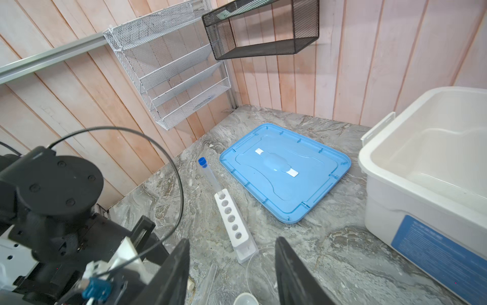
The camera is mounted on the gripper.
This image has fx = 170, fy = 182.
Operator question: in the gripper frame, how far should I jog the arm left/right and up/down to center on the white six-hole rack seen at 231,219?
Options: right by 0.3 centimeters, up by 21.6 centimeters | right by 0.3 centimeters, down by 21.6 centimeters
right by 0.3 centimeters, down by 21.6 centimeters
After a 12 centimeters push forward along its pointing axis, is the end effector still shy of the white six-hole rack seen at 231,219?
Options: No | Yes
Yes
